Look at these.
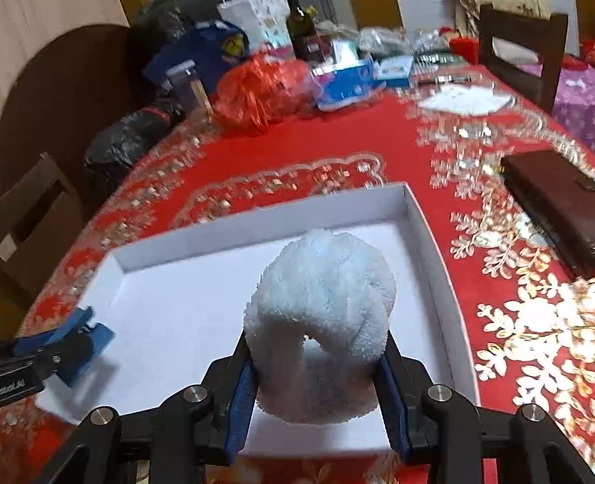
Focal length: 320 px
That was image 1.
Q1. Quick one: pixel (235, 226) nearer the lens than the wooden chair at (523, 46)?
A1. Yes

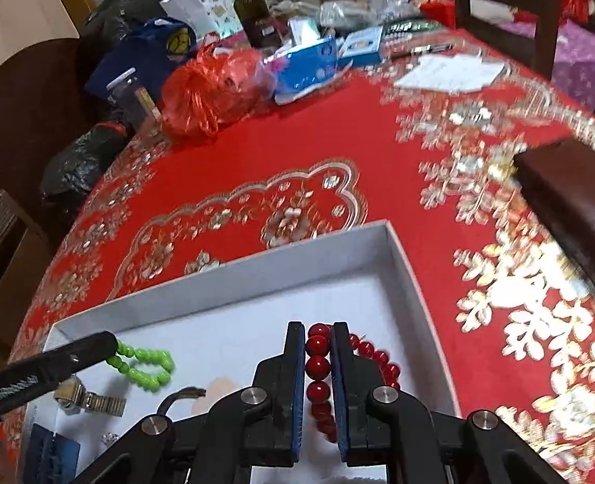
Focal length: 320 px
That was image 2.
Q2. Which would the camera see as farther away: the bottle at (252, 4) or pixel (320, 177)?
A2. The bottle at (252, 4) is more distant.

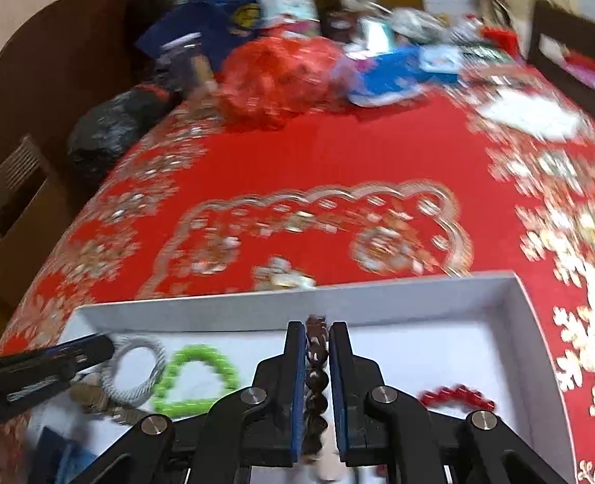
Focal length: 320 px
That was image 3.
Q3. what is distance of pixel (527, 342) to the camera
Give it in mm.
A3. About 134 mm.

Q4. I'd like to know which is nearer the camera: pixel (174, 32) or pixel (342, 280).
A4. It looks like pixel (342, 280) is nearer.

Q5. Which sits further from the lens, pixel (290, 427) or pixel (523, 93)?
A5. I'd go with pixel (523, 93).

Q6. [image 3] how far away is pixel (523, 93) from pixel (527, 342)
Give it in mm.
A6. About 463 mm apart.

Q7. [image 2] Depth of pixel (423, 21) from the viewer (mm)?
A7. It's 618 mm away.

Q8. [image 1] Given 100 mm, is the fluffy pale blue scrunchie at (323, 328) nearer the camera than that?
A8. Yes

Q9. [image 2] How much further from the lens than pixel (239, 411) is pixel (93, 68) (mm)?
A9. 974 mm more distance.

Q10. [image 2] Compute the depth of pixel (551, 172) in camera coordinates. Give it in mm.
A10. 177 mm, roughly.

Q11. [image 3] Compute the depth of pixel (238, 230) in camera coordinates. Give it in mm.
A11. 302 mm.

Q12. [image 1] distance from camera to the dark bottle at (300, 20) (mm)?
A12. 715 mm from the camera.

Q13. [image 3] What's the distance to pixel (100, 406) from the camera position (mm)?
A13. Pixel (100, 406) sits about 178 mm away.

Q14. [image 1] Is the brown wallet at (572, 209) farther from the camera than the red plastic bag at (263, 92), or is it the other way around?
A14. The red plastic bag is the farther one.

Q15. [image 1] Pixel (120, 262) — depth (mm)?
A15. Maybe 348 mm.

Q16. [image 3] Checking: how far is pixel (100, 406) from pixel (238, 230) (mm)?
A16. 198 mm or so.

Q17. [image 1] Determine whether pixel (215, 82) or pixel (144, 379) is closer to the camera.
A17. Pixel (144, 379) is closer.

